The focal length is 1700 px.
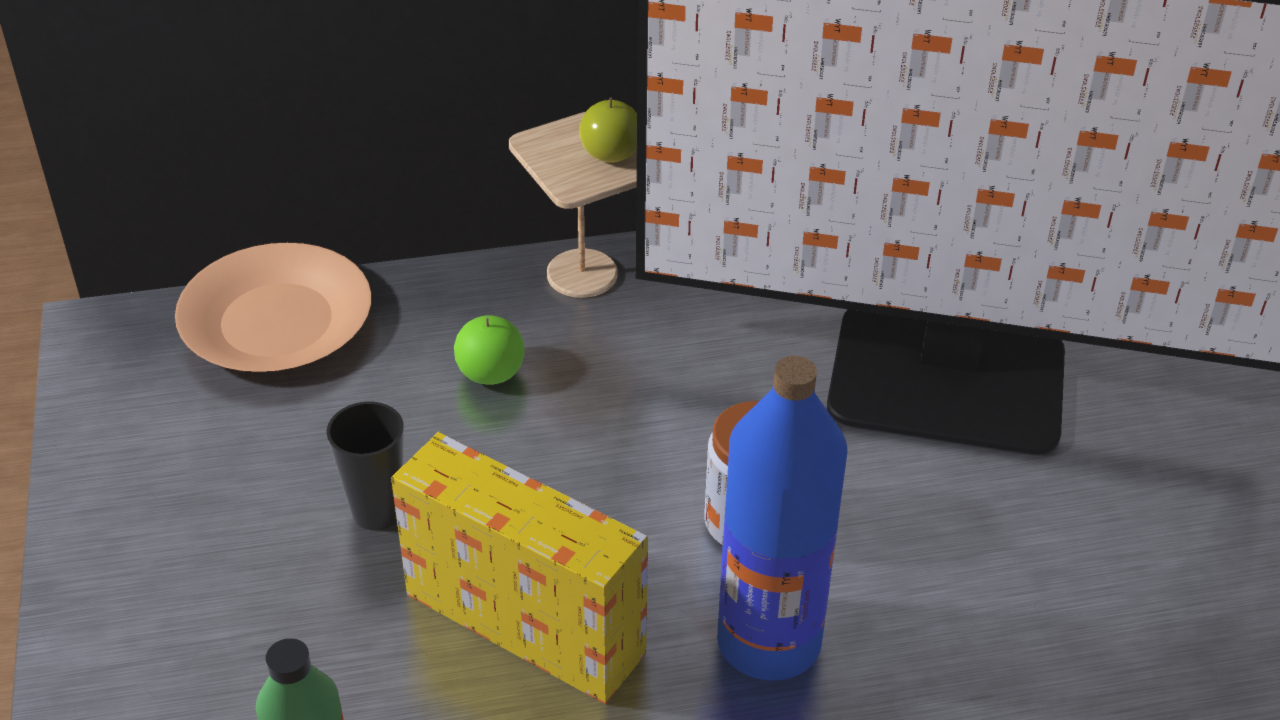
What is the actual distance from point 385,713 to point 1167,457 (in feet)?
2.47

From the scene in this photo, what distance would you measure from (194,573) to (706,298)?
22.89 inches

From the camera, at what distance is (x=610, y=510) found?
153.2 centimetres

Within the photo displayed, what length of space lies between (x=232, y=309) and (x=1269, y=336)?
3.264 ft

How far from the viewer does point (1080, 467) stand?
62.01 inches

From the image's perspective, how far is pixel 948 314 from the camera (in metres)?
1.60

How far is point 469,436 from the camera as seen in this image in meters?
1.60

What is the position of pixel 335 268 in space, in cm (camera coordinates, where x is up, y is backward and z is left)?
(9.4, -174.5, 31.2)

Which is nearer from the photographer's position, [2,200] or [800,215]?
[800,215]

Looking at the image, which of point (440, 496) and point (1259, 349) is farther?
point (1259, 349)

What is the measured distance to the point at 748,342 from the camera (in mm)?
1695

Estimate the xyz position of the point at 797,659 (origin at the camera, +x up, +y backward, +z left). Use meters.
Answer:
(-0.244, -1.387, -0.128)

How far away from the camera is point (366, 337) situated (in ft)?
5.56

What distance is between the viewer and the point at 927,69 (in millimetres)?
1422

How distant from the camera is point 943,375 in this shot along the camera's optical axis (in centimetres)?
164.8

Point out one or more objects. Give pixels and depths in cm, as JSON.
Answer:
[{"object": "cup", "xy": [368, 469], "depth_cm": 144.7}, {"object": "plate", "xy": [273, 307], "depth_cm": 172.1}]

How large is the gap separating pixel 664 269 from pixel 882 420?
252mm

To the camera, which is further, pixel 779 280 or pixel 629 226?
pixel 629 226
